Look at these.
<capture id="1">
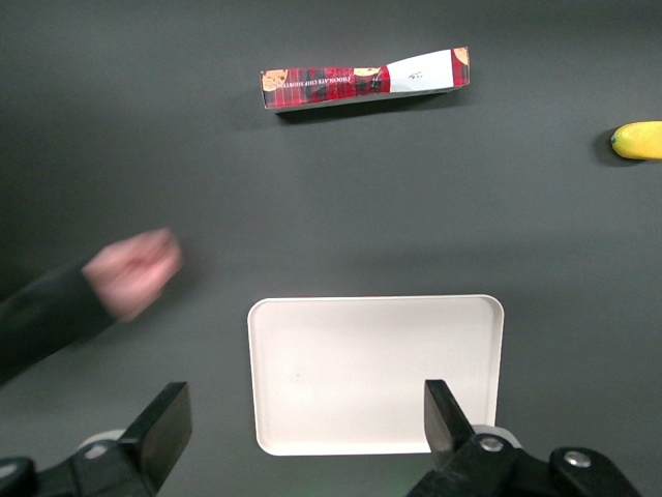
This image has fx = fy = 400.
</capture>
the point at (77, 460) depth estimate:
10.1 centimeters.
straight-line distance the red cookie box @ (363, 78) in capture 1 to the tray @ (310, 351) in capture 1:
37.0 centimeters.
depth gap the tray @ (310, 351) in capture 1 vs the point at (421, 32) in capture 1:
9.7 centimeters.
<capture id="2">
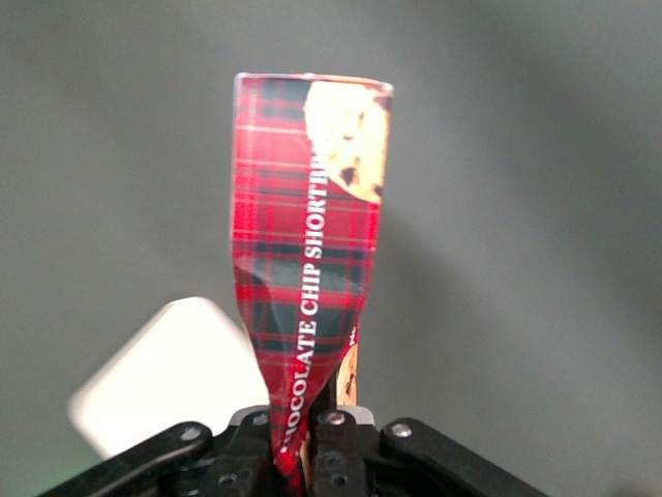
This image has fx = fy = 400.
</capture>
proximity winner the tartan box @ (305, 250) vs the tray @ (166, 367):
The tartan box.
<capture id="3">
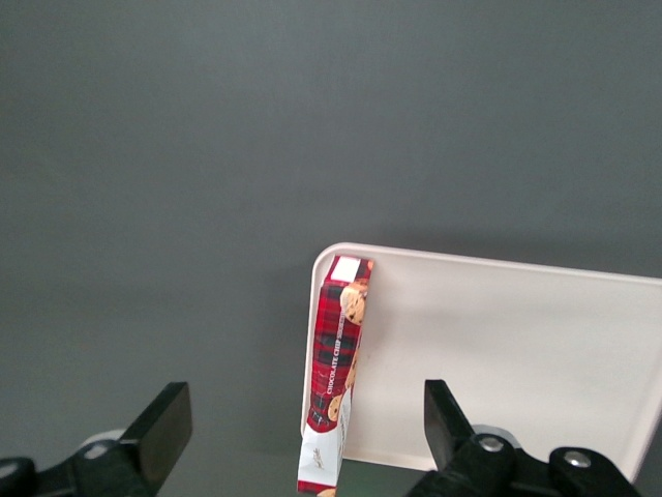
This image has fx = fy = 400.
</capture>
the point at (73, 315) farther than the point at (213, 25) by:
9.8 centimeters.
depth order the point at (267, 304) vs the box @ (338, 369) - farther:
The point at (267, 304).
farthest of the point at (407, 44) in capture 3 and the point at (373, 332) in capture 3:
The point at (373, 332) in capture 3.
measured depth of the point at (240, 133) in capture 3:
34.8 centimeters.
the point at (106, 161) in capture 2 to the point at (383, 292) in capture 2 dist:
30.5 centimeters.
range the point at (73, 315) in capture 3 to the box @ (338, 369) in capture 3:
29.7 centimeters.
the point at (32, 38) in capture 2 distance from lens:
39.0 centimeters.
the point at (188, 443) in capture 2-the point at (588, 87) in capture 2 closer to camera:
The point at (188, 443) in capture 2.
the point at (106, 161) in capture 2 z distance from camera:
40.0 centimeters.
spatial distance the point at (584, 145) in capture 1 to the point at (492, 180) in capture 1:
12.4 centimeters.
